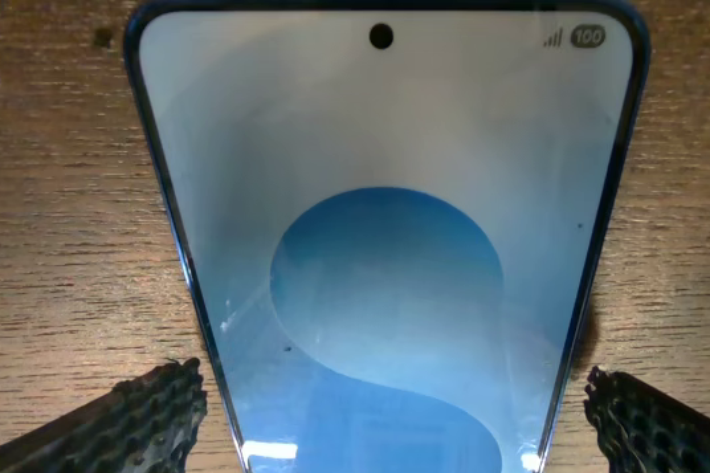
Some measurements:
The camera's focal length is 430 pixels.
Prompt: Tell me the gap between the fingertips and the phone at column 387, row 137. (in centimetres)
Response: About 5.7 cm.

